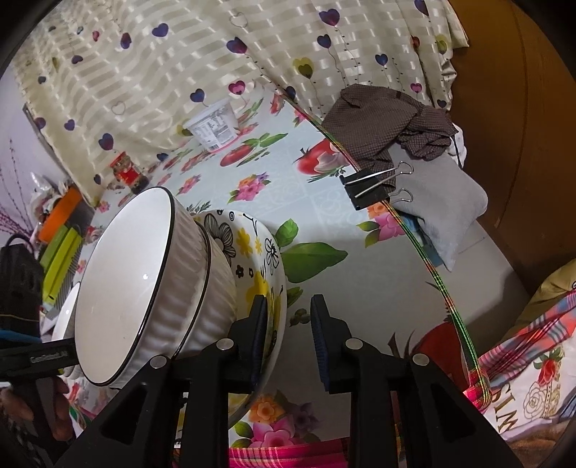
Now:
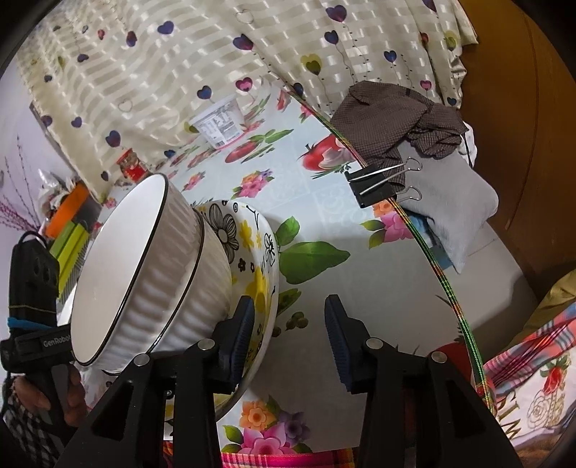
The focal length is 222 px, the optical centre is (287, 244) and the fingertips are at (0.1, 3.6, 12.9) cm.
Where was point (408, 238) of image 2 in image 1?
[399, 235]
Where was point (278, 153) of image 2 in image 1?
[274, 157]
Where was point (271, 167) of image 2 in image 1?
[267, 171]
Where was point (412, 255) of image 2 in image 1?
[405, 252]
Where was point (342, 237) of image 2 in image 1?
[340, 238]
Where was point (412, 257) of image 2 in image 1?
[405, 254]
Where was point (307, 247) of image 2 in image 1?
[307, 248]
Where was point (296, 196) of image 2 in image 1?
[294, 199]
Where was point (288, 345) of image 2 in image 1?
[295, 340]
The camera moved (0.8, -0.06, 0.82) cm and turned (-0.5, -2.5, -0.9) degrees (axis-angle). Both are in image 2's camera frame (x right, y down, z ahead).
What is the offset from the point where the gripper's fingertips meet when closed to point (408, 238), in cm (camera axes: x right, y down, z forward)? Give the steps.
Match in image 1: (399, 235)
Lens distortion: too large to triangulate
Depth by eye ≈ 12.6 cm
Right of the camera ≈ 7.7 cm
Down from the camera ≈ -0.4 cm
From the fingertips = (right, down, depth) - fingertips = (7.7, -0.4, 12.6) - (0.1, 3.6, 12.9) = (7.6, -4.0, -0.3) cm
Between the fingers? no
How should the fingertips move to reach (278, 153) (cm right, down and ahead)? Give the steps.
Match in image 1: (274, 157)
Lens distortion: small
With the camera's turn undone = (274, 157) rotated by (0.5, 2.5, 0.9) degrees = (285, 155)
Shift in x = 285 - 278 = 7 px, too small to triangulate
Depth by eye ≈ 28.4 cm
Right of the camera ≈ -1.2 cm
Down from the camera ≈ -12.4 cm
From the fingertips = (right, down, depth) - fingertips = (-1.2, -12.4, 28.4) - (0.1, 3.6, 12.9) = (-1.3, -16.0, 15.5) cm
Between the fingers? no
